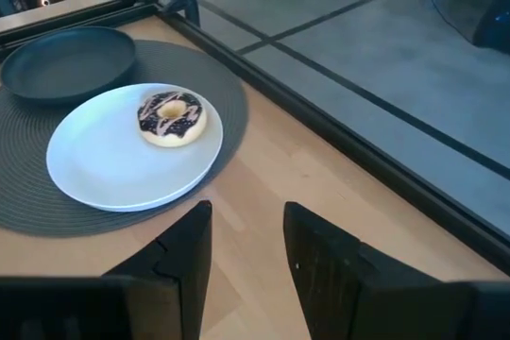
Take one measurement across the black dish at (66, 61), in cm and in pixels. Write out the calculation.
Physical size ≈ 19.0 cm
Edges: (6, 87), (134, 45)
Size in the image = √((134 - 6)² + (87 - 45)²) = 135 px
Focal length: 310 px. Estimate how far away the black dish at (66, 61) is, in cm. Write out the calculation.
Depth = focal length · physical size / size in the image = 310 · 19.0 / 135 = 43.6 cm
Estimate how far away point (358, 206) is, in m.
0.307
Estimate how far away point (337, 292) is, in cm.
6.9
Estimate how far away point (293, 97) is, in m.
0.400
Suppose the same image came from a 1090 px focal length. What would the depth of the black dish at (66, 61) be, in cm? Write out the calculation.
Depth = focal length · physical size / size in the image = 1090 · 19.0 / 135 = 153.4 cm
